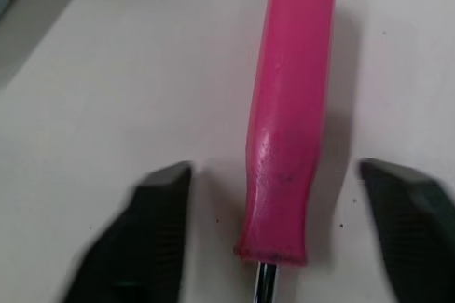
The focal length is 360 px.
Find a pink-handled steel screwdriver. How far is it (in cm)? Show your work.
Location: (287, 113)
Edges: (246, 161), (314, 168)
Size in the image = sqrt((314 - 246)^2 + (168 - 161)^2) = 68 px
True size ≈ 1.7 cm
Distance = focal length * true size / size in the image = 360 * 1.7 / 68 = 9.0 cm
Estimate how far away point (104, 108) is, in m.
0.110
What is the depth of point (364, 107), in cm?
10.7
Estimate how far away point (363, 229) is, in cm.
9.7
